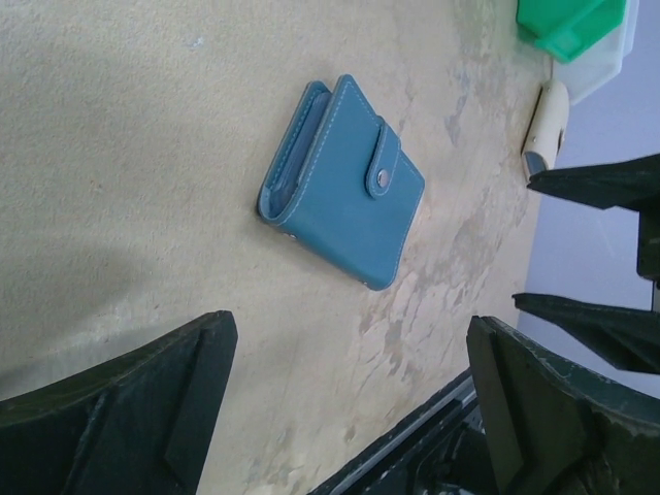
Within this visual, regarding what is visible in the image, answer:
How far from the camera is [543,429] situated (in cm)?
8.2

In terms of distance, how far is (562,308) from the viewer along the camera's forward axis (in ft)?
0.653

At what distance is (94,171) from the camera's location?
145mm

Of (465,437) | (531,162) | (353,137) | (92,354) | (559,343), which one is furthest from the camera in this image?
(559,343)

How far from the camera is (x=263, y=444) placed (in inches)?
9.32

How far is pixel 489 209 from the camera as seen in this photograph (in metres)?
0.454

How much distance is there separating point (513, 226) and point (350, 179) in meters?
0.390

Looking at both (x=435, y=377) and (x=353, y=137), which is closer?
(x=353, y=137)

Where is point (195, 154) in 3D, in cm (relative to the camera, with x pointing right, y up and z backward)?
(-5.0, 3.5, -17.1)

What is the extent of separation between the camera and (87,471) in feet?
0.247

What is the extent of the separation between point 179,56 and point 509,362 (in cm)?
14.5

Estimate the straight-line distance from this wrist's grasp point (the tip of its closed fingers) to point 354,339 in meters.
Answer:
0.144

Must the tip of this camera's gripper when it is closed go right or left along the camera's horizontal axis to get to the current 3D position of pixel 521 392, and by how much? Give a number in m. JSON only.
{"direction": "right", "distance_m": 0.036}

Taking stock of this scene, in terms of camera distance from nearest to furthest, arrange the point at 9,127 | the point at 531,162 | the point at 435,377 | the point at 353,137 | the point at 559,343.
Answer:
the point at 9,127 → the point at 353,137 → the point at 435,377 → the point at 531,162 → the point at 559,343

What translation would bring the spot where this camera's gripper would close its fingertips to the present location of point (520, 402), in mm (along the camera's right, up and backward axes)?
(35, -10, 53)

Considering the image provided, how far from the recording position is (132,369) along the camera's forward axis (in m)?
0.096

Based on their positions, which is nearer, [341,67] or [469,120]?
[341,67]

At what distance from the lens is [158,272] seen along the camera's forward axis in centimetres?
16.9

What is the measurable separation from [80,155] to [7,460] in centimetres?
10.4

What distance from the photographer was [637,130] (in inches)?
23.33

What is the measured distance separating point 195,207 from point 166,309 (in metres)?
0.040

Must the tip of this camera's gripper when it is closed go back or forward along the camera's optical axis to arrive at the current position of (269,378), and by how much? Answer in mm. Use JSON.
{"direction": "forward", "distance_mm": 82}

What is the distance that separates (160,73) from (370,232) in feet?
0.413

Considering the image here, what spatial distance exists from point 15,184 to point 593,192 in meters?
0.241

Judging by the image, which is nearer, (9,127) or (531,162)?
(9,127)

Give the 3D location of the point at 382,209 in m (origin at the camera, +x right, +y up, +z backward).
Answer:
(0.029, 0.021, -0.243)

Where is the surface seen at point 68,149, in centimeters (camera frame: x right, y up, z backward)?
(-7.7, 2.9, -13.8)
